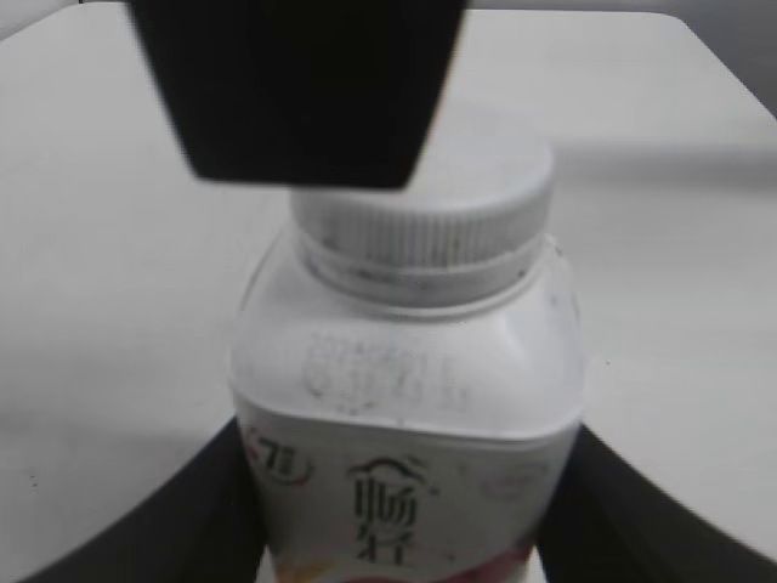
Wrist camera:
Could you tell me the side and height adjustment to line the gripper up with the cap?
a. right by 0.00 m, down by 0.05 m
b. right by 0.00 m, up by 0.05 m
b
How far do you have to raise or lower the gripper, in its own frame, to point straight at the bottle?
a. down by 0.04 m
b. up by 0.04 m
b
Tell me the distance from the viewpoint to the cap.
a. 0.07 m
b. 0.05 m
a
